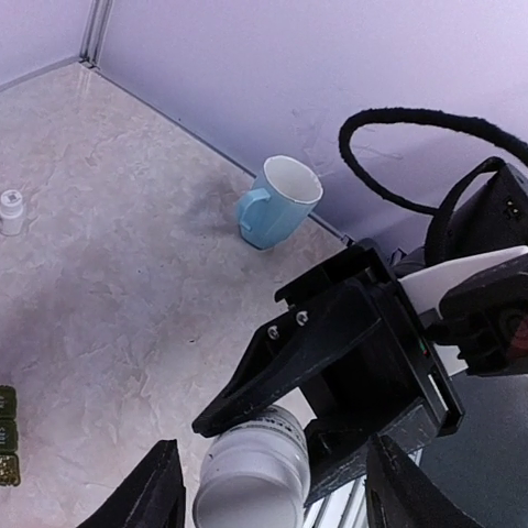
Measuring sideways from the small white vial @ [10, 211], which edge of the frame, right or left, could a ruler reach in the shortest distance? Return JSON. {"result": "left"}
If the image were wrongly displayed as its mirror image, which way would one look from the small white vial @ [10, 211] to find the pale blue mug @ [262, 230], left or right? Return JSON. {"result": "left"}
In a depth map coloured red for near and blue for far, would the pale blue mug @ [262, 230] be redder than the white bottle @ [254, 473]? Return JSON. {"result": "no"}
